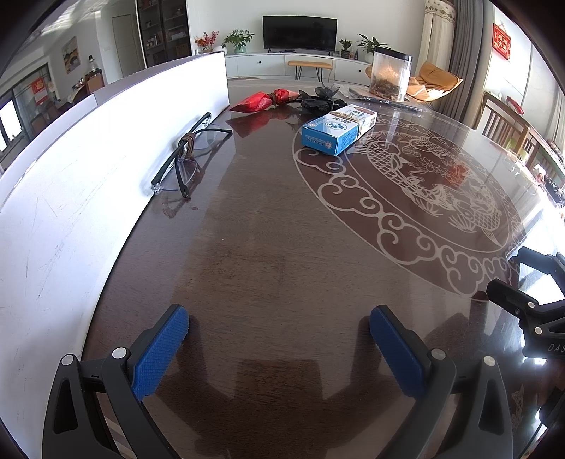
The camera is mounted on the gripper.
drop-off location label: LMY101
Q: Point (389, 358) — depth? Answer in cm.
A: 7.9 cm.
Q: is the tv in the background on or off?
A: looks off, screen is dark
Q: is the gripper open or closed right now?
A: The gripper is open, with a wide gap between the blue-tipped fingers.
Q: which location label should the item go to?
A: LMY101
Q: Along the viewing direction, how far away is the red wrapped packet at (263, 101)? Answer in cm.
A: I'd say 26.6 cm.
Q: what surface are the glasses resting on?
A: a glossy dark brown tabletop
